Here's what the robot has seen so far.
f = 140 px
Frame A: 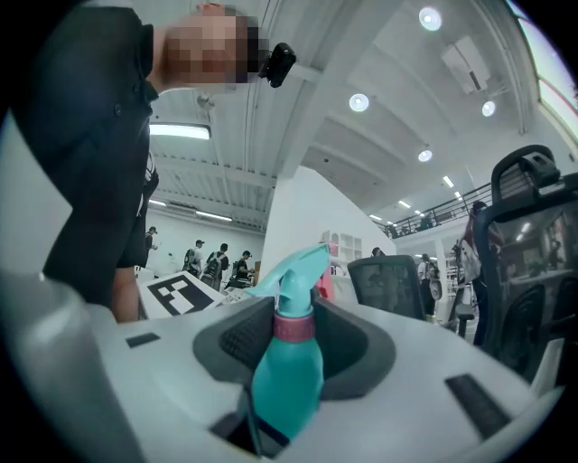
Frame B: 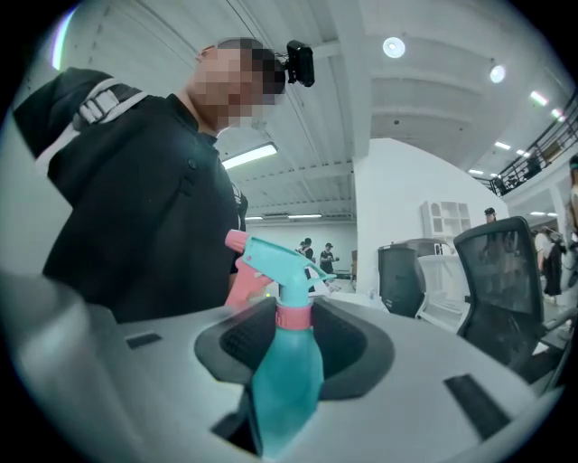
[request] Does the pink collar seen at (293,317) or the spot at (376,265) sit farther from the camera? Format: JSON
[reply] {"value": "spot at (376,265)"}
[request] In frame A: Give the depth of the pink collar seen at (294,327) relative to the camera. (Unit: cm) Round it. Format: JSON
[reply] {"value_cm": 9}
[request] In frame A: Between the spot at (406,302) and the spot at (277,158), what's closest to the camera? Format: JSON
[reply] {"value": "spot at (406,302)"}
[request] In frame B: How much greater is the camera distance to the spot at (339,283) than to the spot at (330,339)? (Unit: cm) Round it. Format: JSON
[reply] {"value_cm": 191}
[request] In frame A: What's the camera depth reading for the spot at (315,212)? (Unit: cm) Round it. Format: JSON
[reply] {"value_cm": 306}
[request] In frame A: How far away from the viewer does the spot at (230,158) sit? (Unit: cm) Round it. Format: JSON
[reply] {"value_cm": 210}
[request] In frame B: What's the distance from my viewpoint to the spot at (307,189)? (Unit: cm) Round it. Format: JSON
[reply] {"value_cm": 326}
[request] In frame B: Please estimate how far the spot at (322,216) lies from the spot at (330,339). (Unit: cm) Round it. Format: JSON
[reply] {"value_cm": 476}
